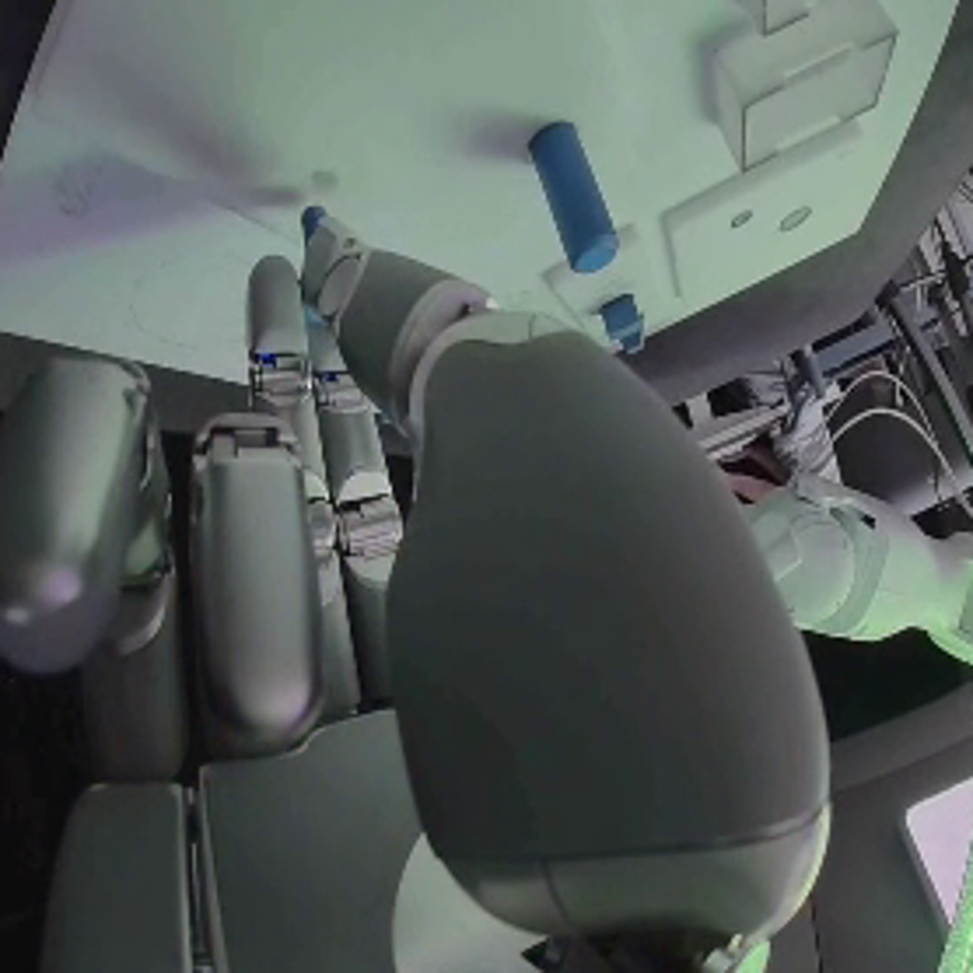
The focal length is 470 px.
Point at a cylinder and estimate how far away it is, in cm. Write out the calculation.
Location: (572, 187)
Edge pixels: (552, 128), (598, 268)
Span in pixels = sqrt((598 - 552)^2 + (268 - 128)^2) = 147 px
Physical span ≈ 4.1 cm
Distance = focal length * physical span / span in pixels = 470 * 4.1 / 147 = 13.1 cm
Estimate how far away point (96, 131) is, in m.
0.100
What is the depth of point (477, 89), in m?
0.130
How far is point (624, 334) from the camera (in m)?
0.274
